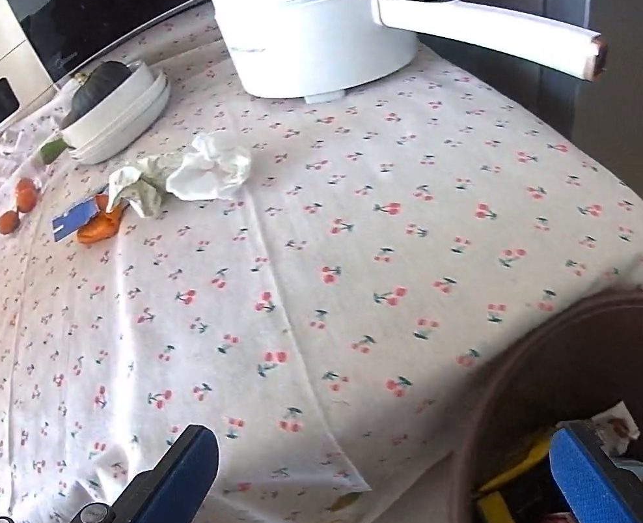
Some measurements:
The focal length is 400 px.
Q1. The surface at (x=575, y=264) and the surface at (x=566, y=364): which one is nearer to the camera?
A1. the surface at (x=575, y=264)

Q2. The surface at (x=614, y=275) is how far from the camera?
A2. 0.202 metres

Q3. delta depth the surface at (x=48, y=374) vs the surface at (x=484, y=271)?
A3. 0.067 metres

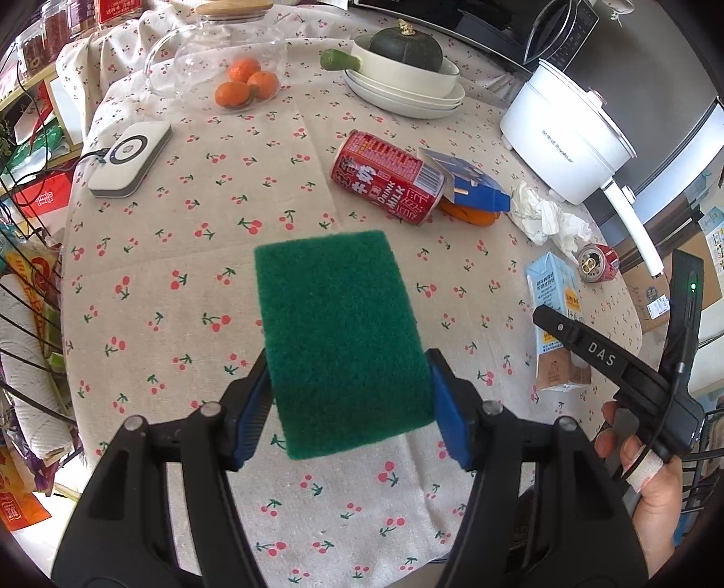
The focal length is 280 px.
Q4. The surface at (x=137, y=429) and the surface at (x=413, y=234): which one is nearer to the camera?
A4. the surface at (x=137, y=429)

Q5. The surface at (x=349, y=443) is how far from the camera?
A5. 0.086 metres

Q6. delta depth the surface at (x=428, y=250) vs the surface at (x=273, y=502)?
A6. 0.105 metres

